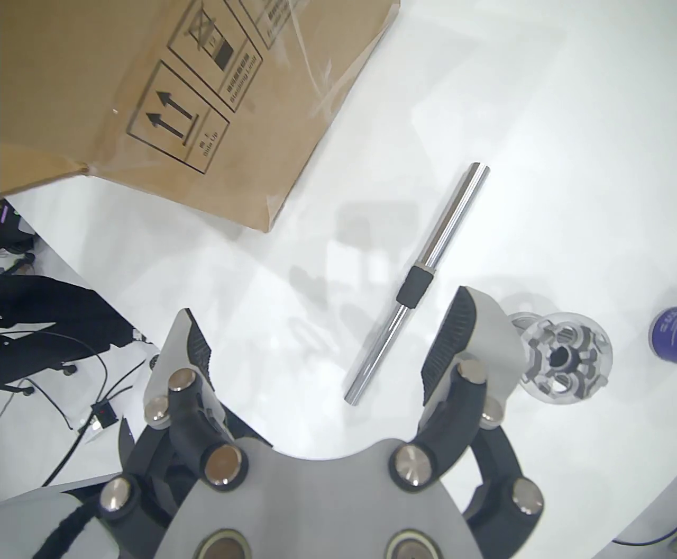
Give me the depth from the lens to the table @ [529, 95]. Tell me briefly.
18.4 centimetres from the camera.
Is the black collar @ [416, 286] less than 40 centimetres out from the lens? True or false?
true
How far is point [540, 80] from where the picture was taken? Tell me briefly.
18.0 centimetres, roughly.
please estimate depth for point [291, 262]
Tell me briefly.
Around 25.3 centimetres.
